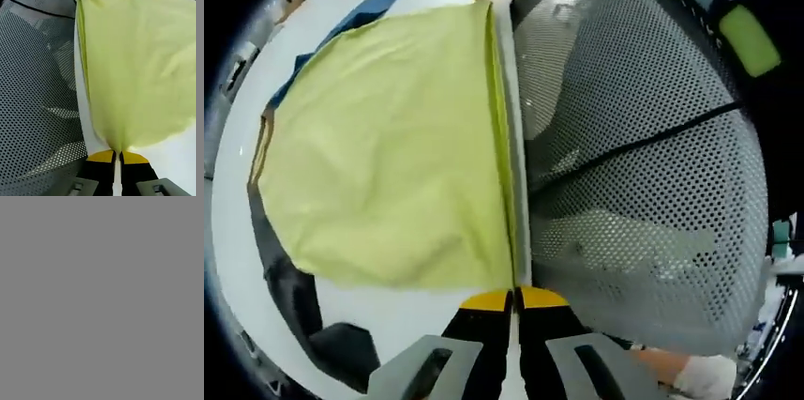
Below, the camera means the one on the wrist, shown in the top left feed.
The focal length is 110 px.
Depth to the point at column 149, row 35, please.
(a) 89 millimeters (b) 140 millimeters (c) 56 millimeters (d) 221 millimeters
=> b
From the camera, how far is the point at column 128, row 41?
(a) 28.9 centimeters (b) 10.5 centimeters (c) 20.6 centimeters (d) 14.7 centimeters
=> d
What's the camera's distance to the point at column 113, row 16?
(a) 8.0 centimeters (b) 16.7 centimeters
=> b
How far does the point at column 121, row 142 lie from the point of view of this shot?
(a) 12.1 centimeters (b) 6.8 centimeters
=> a
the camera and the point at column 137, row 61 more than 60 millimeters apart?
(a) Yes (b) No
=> a
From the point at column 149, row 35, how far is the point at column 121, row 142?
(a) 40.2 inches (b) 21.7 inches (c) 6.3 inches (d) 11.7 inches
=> c
